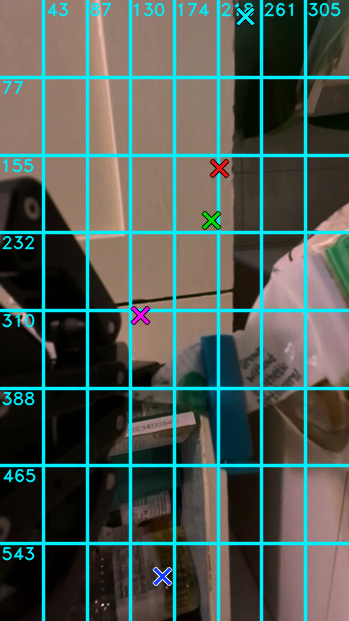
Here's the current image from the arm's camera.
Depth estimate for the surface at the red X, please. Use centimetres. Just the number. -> 21.6
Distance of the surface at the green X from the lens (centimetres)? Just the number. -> 22.5
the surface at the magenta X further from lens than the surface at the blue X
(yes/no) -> no
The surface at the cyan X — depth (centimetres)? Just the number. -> 39.8
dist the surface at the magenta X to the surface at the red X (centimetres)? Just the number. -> 10.4
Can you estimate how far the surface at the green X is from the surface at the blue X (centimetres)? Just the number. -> 40.7
